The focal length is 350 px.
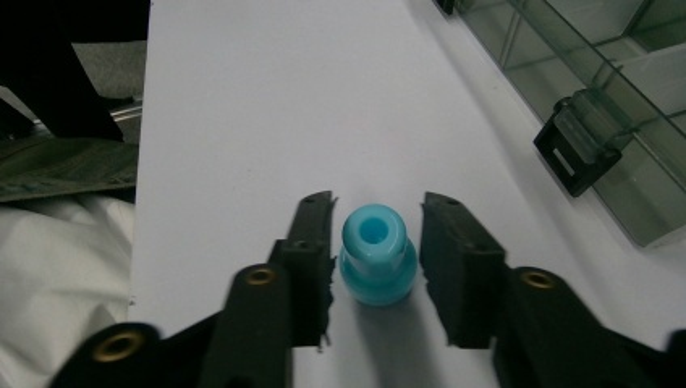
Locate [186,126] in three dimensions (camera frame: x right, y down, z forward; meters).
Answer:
(-0.077, -0.033, 0.175)

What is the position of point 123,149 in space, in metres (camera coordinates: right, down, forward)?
(-0.231, -0.047, 0.370)

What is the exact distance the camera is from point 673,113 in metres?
0.142

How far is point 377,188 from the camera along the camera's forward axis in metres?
0.145

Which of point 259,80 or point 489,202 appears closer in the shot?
point 489,202

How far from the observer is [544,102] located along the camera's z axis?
5.58 inches

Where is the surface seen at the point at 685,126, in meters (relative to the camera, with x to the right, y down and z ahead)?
(0.137, -0.027, 0.139)

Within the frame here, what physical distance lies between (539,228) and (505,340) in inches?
3.06

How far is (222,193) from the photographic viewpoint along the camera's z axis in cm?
15.3

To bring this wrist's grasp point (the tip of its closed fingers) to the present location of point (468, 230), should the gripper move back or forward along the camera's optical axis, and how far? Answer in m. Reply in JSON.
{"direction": "back", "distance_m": 0.035}

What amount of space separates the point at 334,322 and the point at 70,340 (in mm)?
160

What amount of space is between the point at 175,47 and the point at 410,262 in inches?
7.64

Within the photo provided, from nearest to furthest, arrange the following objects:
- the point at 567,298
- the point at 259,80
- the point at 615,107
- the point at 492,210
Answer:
the point at 567,298 → the point at 615,107 → the point at 492,210 → the point at 259,80

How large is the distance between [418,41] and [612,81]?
0.333ft

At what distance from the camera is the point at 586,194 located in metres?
0.133

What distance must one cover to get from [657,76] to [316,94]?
132 mm

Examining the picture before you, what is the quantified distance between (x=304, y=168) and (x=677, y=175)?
123 mm

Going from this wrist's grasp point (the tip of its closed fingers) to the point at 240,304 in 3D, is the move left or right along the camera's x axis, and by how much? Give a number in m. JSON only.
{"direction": "left", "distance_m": 0.026}

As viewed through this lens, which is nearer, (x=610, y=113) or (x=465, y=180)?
(x=610, y=113)

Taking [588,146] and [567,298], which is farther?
[588,146]

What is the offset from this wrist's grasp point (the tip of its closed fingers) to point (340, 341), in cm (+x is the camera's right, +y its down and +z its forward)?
(-0.9, 4.3, 0.6)

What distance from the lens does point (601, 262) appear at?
120 mm

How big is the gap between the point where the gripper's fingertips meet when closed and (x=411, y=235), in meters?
0.028

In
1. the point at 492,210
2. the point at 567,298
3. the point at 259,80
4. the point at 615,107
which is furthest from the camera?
the point at 259,80

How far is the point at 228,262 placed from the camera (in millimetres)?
137

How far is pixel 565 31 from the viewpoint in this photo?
11.8 centimetres

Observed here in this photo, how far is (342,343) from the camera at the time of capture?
0.118m
